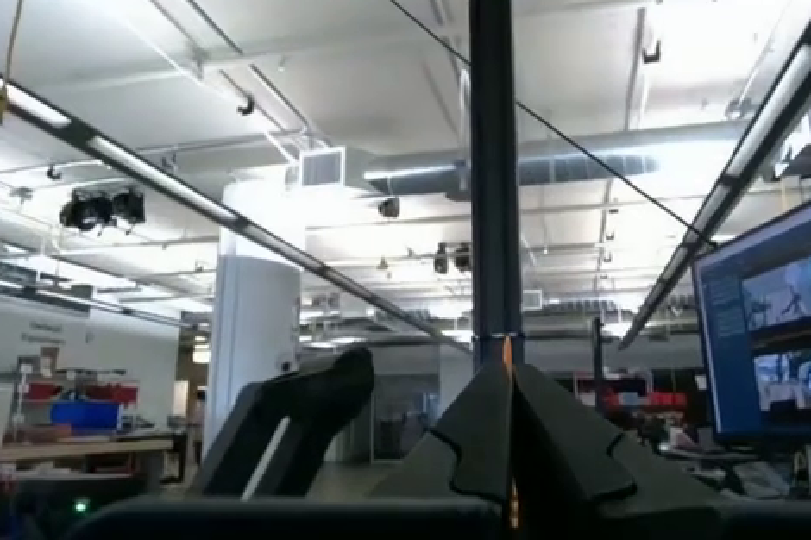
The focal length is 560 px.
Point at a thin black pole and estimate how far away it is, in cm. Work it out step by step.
Location: (497, 263)
Edge pixels: (472, 172), (515, 171)
Size in the image = √((515 - 472)² + (172 - 171)²) = 43 px
Actual size ≈ 3.6 cm
Distance = focal length × actual size / size in the image = 560 × 3.6 / 43 = 46.9 cm
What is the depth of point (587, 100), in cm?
349.9
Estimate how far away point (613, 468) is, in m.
0.07
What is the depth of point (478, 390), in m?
0.09
